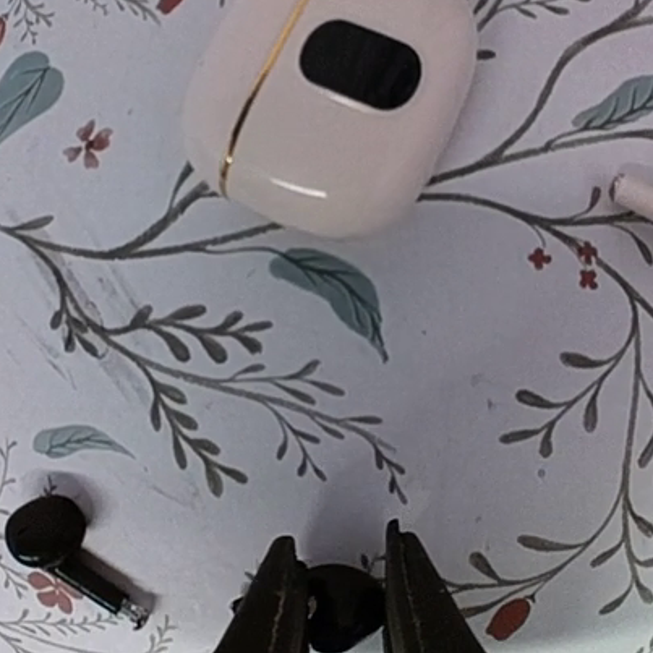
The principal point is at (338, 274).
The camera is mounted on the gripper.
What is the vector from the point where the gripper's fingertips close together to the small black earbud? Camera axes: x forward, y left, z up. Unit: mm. (-4, 1, -9)
